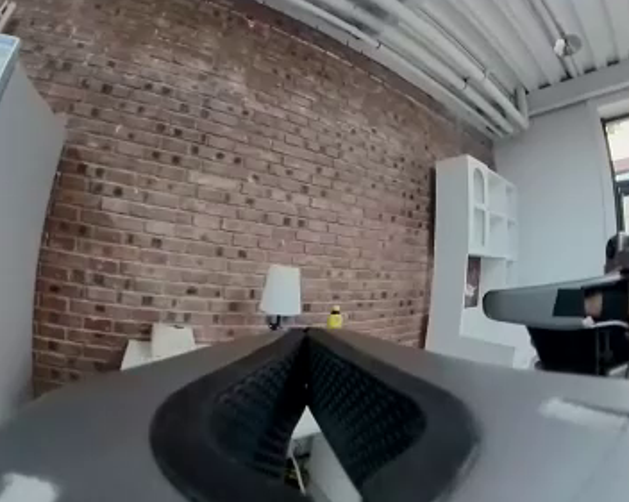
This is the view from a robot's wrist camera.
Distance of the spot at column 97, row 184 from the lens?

approx. 845 millimetres

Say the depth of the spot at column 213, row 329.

approx. 1135 millimetres

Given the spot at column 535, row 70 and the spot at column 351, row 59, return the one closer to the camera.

the spot at column 351, row 59

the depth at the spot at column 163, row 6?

approx. 867 millimetres

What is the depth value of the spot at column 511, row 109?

approx. 1997 millimetres

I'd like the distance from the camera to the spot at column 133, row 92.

approx. 870 millimetres

